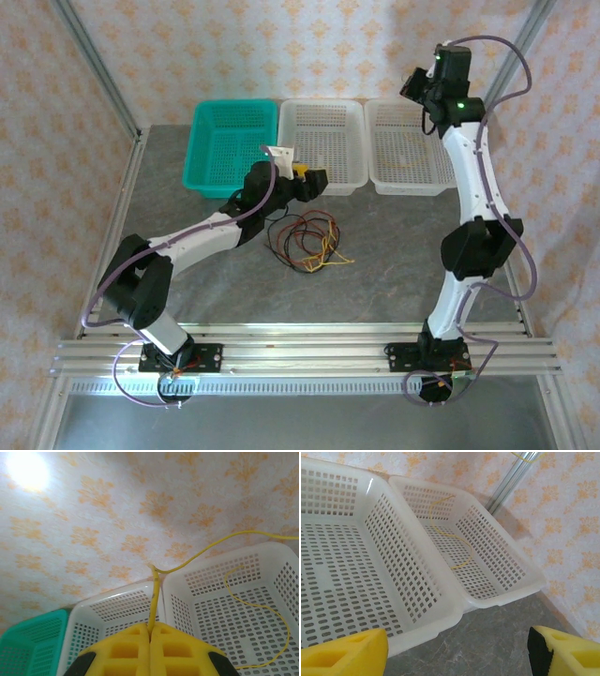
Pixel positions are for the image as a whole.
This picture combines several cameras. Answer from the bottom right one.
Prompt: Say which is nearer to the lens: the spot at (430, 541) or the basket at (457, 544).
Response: The spot at (430, 541)

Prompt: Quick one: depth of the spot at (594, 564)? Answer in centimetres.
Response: Approx. 55.7 cm

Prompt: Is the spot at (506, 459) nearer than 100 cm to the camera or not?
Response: Yep

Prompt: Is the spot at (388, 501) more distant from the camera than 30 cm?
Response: Yep

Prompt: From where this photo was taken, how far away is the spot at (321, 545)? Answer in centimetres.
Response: Approx. 37.4 cm

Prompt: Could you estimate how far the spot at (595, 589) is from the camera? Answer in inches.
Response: Approx. 22.1 in

